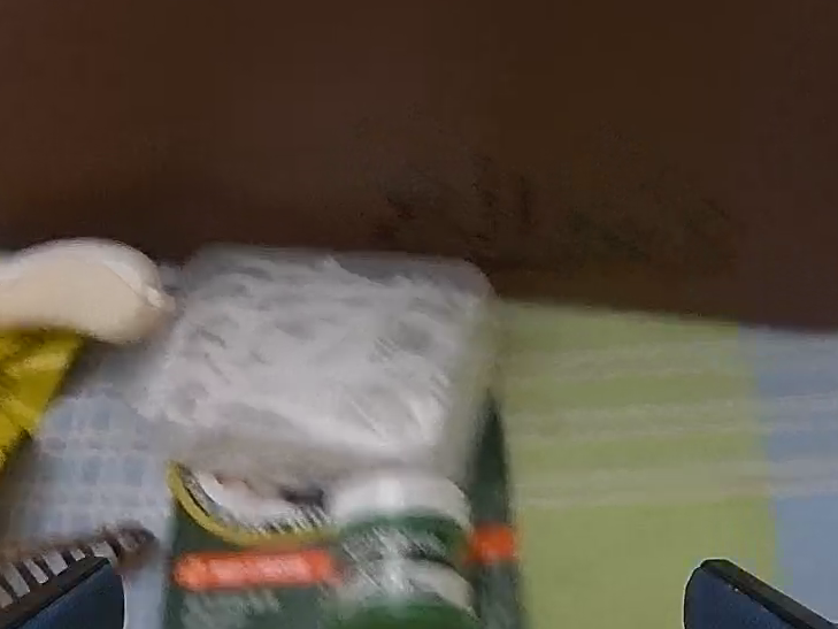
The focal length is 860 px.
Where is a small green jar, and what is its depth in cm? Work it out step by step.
Pixel: (404, 605)
Endpoints: (340, 576), (466, 560)
Apparent size = sqrt((466 - 340)^2 + (576 - 560)^2) = 127 px
Physical size ≈ 2.7 cm
Distance from the camera = focal length * physical size / apparent size = 860 * 2.7 / 127 = 18.3 cm
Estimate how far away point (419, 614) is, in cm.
17.0
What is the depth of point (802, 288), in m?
0.197
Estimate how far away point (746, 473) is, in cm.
19.7
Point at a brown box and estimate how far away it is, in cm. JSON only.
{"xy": [601, 7], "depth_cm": 14.3}
